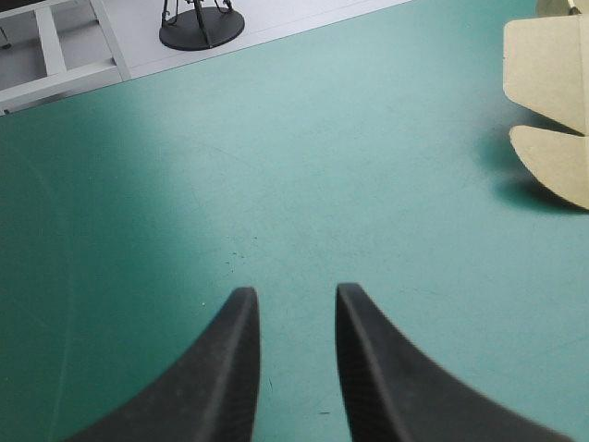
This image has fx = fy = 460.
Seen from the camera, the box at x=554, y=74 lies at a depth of 0.500 meters.
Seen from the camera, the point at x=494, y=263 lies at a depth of 0.460 meters.
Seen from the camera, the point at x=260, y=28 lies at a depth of 2.279 meters.
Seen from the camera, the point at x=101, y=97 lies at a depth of 0.723 meters.
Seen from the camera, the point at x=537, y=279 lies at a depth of 0.444 meters.
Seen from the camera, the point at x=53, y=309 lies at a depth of 0.470 meters.
